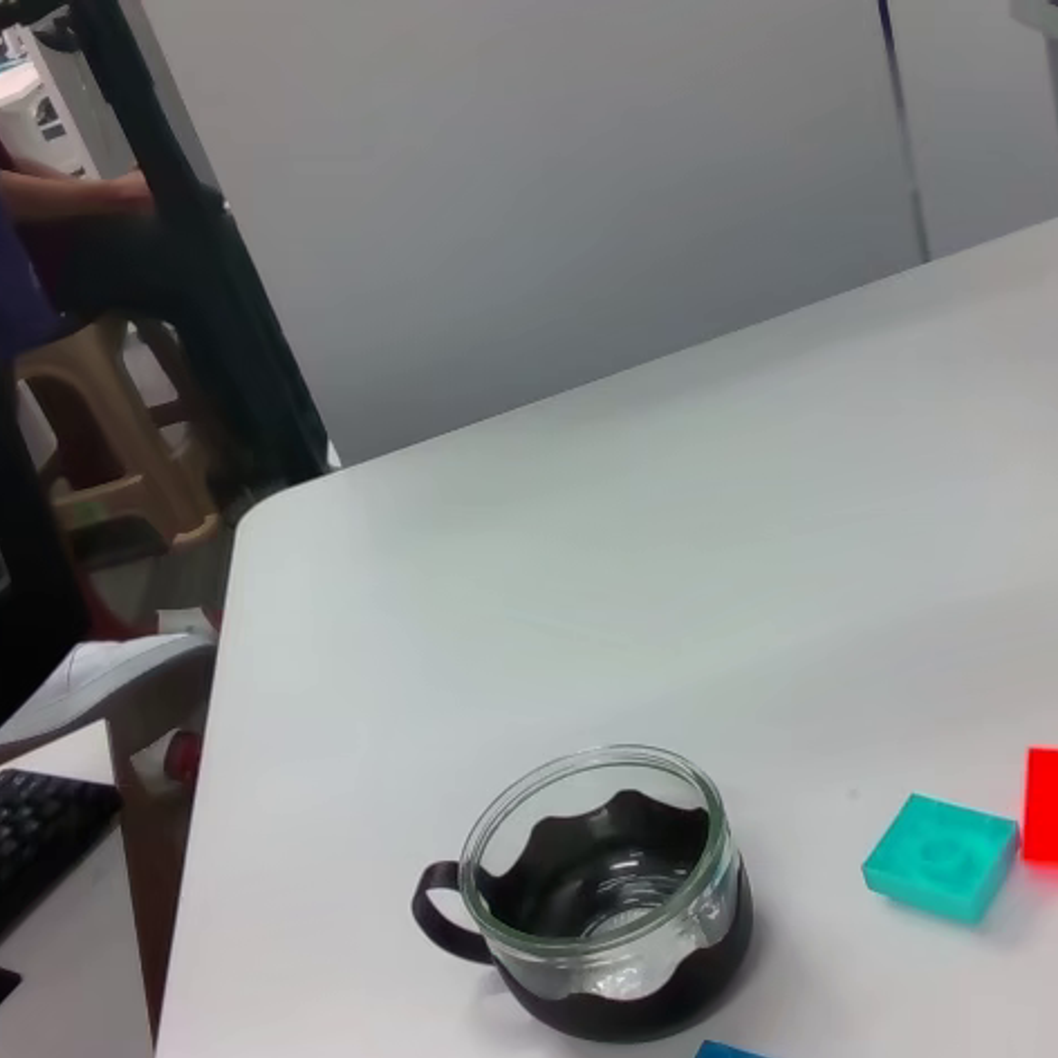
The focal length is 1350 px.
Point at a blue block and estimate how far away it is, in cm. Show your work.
Location: (940, 861)
Endpoints: (923, 909), (957, 807)
Apparent size = √((957 − 923)² + (909 − 807)²) = 108 px
Real size ≈ 3.1 cm
Depth = focal length × real size / apparent size = 1350 × 3.1 / 108 = 38.8 cm
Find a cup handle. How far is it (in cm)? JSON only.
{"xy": [462, 942], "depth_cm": 39.3}
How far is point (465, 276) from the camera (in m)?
0.801
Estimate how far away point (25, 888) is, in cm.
83.6
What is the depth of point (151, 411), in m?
2.633
